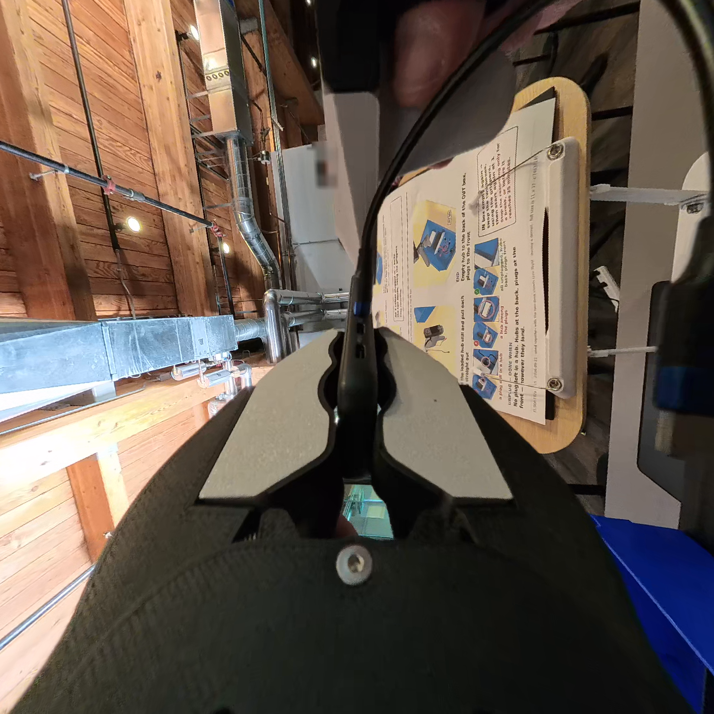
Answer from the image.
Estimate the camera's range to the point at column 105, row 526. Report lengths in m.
2.113
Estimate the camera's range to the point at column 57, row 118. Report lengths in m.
2.106
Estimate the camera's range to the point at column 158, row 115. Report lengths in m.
2.761
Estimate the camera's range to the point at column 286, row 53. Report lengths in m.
4.886
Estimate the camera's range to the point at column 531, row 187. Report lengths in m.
0.257
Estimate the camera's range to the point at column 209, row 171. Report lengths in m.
3.668
